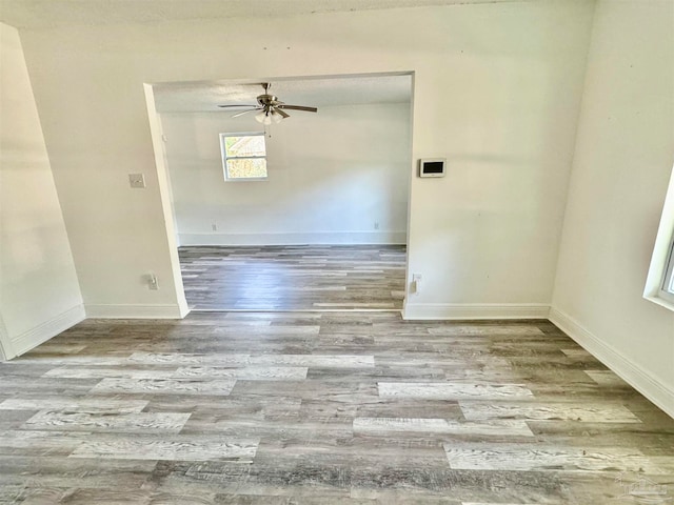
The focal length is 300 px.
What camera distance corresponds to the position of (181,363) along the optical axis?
89.1 inches

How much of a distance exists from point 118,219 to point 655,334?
411cm

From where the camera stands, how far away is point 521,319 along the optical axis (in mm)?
2768

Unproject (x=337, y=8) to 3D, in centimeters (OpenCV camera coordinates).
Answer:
(0, -182, 226)

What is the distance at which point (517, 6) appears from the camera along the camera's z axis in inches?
88.0

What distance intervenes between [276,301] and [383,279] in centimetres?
145

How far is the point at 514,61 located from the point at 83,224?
12.9 ft

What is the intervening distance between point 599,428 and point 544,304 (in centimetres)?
135

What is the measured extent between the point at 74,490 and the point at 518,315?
323cm

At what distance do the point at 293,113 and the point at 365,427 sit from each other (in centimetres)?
525

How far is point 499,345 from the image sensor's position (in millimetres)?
2381

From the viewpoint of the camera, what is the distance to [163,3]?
2.14 meters

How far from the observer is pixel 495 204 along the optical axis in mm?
2594

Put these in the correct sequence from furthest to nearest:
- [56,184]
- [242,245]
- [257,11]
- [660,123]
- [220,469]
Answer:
[242,245], [56,184], [257,11], [660,123], [220,469]

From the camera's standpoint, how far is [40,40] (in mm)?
2432

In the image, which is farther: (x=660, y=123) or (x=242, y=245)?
(x=242, y=245)

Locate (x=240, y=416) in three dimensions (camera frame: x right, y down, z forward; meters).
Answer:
(-0.56, 0.95, 1.75)

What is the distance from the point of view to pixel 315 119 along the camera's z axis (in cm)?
555

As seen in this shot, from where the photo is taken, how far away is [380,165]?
571cm

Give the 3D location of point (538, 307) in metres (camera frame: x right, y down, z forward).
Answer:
(1.85, 0.51, 2.77)

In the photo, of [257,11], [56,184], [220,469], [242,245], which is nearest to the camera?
[220,469]

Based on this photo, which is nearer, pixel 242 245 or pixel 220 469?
pixel 220 469

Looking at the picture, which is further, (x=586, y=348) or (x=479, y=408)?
(x=586, y=348)
